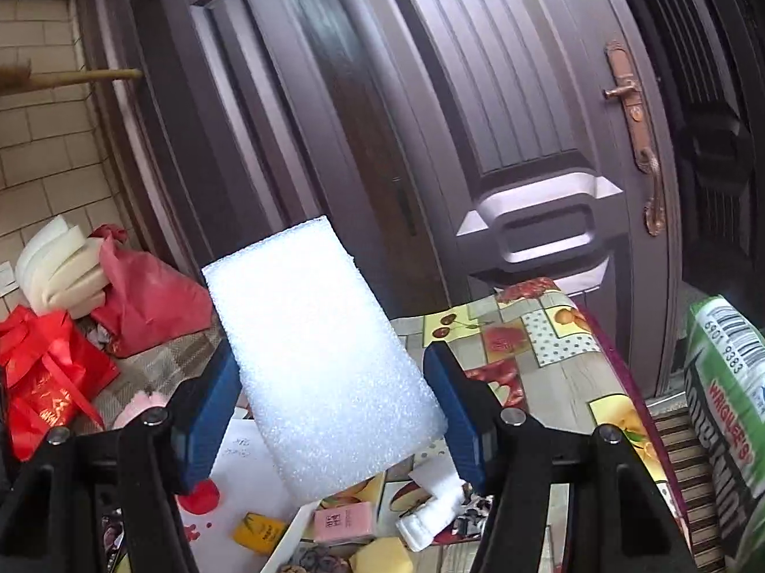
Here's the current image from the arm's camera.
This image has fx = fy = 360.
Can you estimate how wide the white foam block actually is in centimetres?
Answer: 4.8
